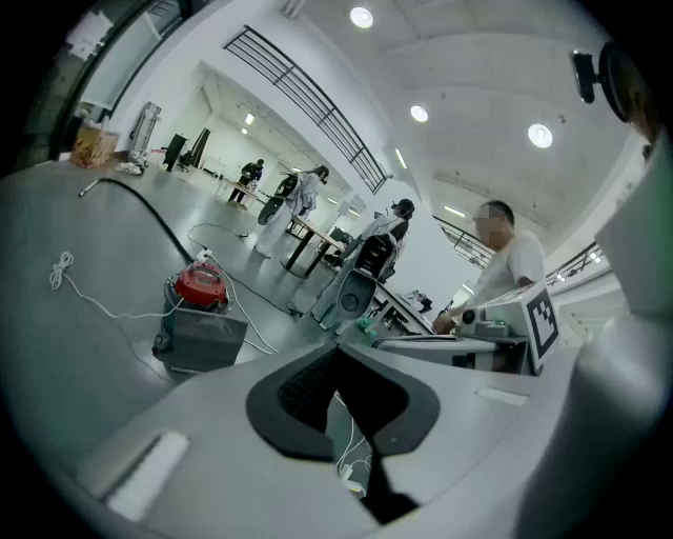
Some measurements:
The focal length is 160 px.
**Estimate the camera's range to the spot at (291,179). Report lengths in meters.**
Approx. 1.910 meters.

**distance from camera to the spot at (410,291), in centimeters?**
Approx. 351.7 centimeters.

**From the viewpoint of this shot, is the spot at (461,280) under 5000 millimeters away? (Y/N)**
Y.

